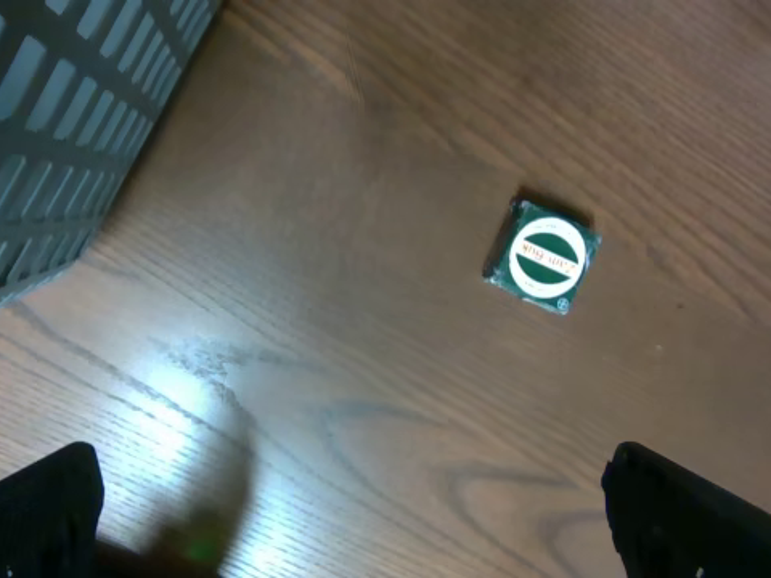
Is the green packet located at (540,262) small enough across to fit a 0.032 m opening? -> no
